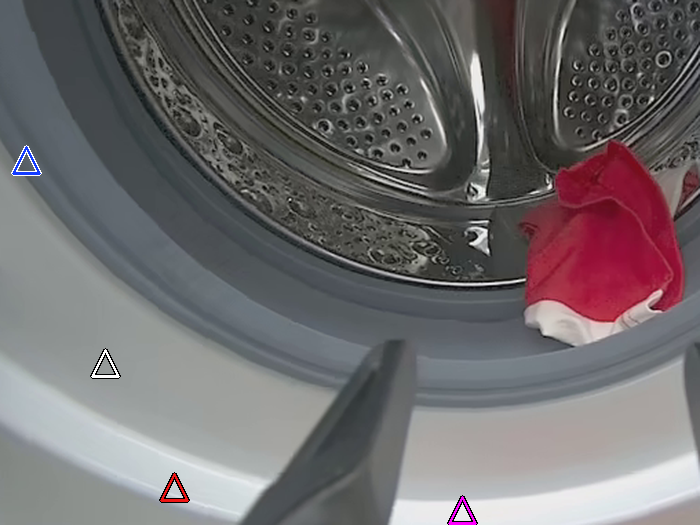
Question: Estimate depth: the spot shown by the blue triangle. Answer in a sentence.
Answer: The camera is 26.2 cm from the spot shown by the blue triangle.

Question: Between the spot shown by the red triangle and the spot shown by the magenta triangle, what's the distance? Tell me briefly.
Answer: Best guess: 12.9 cm.

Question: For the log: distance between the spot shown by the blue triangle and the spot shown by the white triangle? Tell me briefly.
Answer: Around 9.1 cm.

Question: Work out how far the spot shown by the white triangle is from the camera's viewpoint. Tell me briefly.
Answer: 31.3 cm or so.

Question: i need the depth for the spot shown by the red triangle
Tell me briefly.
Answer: Maybe 32.9 cm.

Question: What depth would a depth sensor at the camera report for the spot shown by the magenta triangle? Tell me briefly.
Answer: 32.7 cm, roughly.

